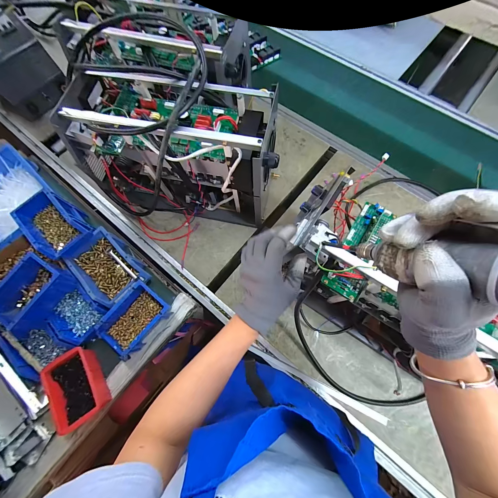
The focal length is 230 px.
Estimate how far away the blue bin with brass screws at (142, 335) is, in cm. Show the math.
Edge pixels: (156, 293), (110, 345)
Actual size ≈ 16.7 cm
Size in pixels = √((156 − 110)² + (345 − 293)²) = 69 px
Distance from the camera = focal length × actual size / size in pixels = 230 × 16.7 / 69 = 55.7 cm
